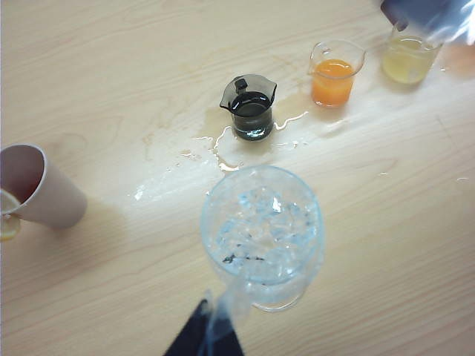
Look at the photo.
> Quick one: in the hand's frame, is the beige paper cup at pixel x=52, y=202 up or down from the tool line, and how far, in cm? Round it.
11 down
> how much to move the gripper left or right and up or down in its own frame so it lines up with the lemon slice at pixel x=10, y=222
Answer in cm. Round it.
21 to the left, 11 down
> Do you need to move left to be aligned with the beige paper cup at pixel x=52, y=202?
Yes.
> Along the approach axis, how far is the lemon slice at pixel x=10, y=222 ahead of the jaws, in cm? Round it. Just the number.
20
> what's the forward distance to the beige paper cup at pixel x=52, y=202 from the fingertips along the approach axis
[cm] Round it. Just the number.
23
